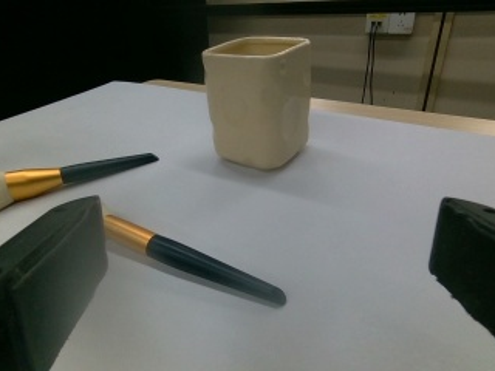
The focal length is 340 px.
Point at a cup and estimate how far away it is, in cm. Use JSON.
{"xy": [257, 65], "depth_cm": 26.8}
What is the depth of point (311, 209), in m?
0.270
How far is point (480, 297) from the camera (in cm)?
7.5
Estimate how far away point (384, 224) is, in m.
0.247
